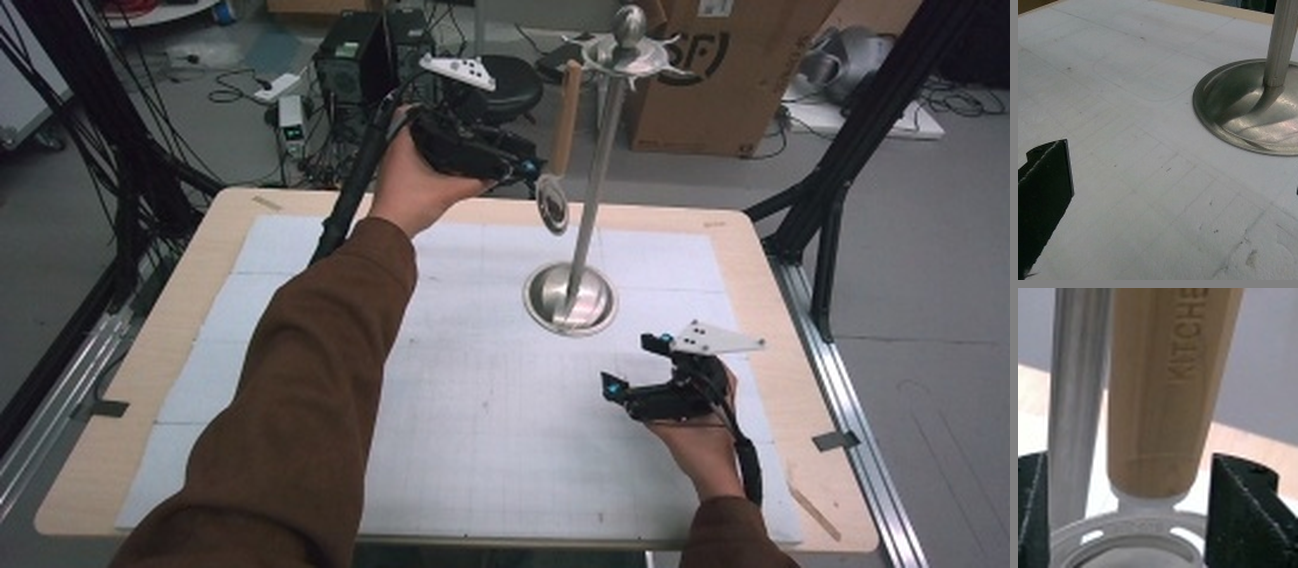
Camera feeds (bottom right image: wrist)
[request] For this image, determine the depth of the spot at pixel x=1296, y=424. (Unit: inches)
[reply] Roughly 64.7 inches.
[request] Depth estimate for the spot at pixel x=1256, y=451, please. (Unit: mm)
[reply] Looks like 597 millimetres.
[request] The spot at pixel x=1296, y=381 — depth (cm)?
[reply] The spot at pixel x=1296, y=381 sits about 181.8 centimetres away.
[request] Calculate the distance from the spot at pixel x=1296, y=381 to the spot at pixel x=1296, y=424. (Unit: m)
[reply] About 0.224 metres.
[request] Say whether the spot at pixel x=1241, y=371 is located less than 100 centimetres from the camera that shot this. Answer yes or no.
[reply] No
